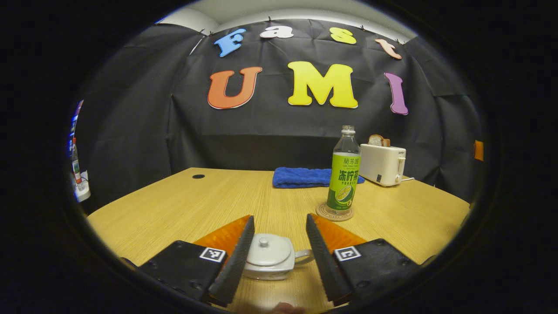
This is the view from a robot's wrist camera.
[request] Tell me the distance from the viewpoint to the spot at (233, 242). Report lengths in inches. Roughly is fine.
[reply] The z-distance from the camera to the spot at (233, 242) is 3 in.
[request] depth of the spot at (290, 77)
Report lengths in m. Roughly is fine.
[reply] From the lens, the spot at (290, 77) is about 0.56 m away.
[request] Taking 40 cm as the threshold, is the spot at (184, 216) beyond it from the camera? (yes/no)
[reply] No
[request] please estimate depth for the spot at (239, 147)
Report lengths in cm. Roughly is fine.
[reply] The spot at (239, 147) sits 62 cm from the camera.
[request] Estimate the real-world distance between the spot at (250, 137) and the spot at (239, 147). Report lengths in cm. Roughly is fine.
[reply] The vector from the spot at (250, 137) to the spot at (239, 147) has a length of 8 cm.
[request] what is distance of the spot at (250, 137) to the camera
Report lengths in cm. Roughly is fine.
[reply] The depth of the spot at (250, 137) is 61 cm.
